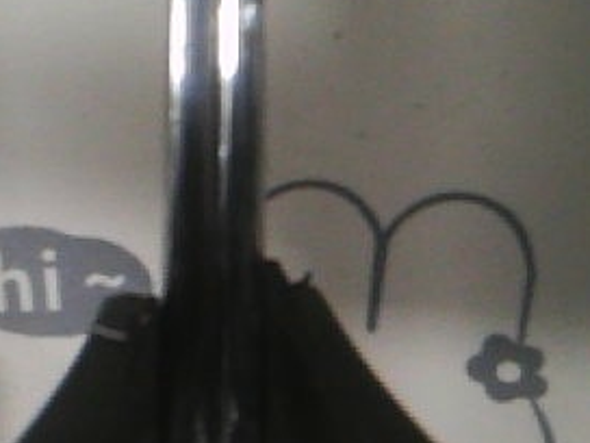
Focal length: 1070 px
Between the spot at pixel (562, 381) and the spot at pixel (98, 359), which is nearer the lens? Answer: spot at pixel (98, 359)
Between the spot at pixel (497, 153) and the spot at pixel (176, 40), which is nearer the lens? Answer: spot at pixel (176, 40)
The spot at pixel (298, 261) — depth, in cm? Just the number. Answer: 16.7
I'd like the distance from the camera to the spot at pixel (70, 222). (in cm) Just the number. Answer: 16.4
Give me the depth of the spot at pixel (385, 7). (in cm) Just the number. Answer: 15.3
